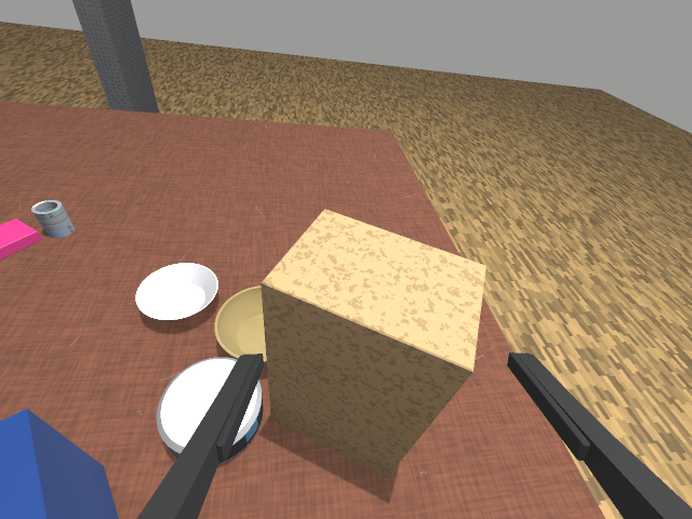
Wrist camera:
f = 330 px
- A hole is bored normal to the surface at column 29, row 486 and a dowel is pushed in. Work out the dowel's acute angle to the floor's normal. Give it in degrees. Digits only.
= 0
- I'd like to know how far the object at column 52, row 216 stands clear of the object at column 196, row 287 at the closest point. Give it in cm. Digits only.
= 16.7
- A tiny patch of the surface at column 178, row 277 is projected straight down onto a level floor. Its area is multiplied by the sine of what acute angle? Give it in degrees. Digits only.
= 40
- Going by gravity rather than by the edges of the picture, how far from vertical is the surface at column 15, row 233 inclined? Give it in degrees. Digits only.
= 89
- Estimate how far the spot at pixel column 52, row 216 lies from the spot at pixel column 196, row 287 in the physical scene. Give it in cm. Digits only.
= 21.2
